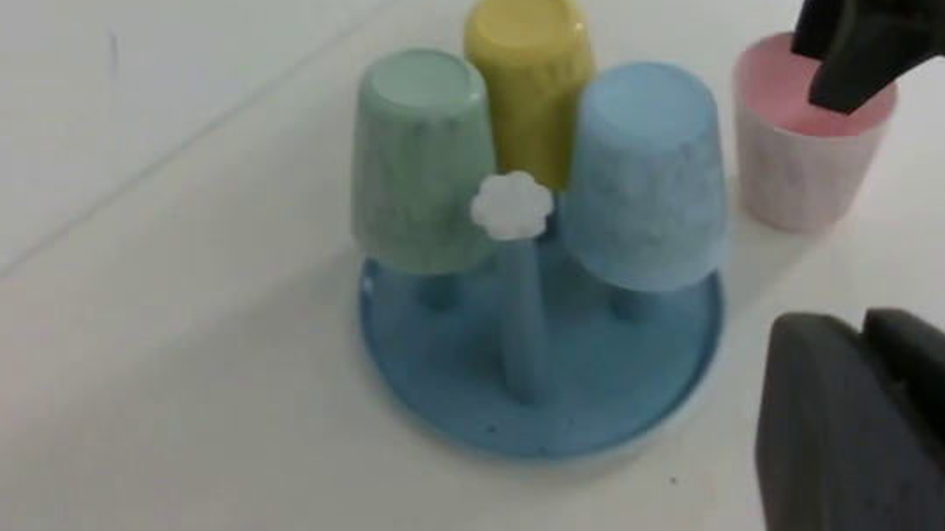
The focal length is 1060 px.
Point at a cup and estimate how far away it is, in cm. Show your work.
Location: (806, 170)
Edges: (736, 108), (867, 172)
Apparent size = √((867 − 736)² + (172 − 108)²) = 146 px
Physical size ≈ 7.2 cm
Depth = focal length × physical size ÷ apparent size = 1060 × 7.2 ÷ 146 = 52.3 cm
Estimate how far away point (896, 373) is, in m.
0.095
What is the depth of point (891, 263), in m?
0.564
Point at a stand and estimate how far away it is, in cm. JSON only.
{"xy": [401, 341], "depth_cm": 56.3}
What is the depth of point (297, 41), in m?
0.723
